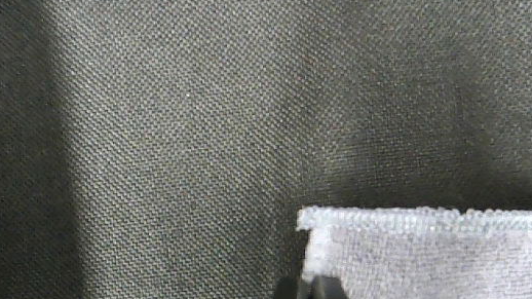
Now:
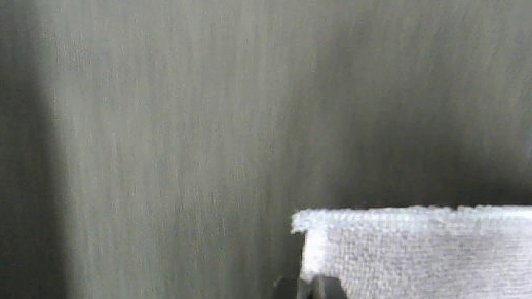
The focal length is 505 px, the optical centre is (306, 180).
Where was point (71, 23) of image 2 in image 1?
out of view
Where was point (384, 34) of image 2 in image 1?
out of view
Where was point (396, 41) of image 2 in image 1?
out of view
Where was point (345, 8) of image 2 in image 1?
out of view
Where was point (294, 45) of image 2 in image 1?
out of view
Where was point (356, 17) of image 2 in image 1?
out of view
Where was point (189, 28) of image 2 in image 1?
out of view
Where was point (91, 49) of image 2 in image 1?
out of view
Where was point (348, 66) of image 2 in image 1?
out of view
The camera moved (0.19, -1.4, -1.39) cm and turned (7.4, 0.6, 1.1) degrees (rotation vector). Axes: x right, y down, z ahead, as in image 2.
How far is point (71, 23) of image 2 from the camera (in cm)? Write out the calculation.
Same point in image 1: out of view, so can't triangulate
Estimated depth ≈ 22.4 cm
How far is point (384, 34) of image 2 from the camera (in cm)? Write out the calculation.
Same point in image 1: out of view, so can't triangulate
Estimated depth ≈ 21.6 cm
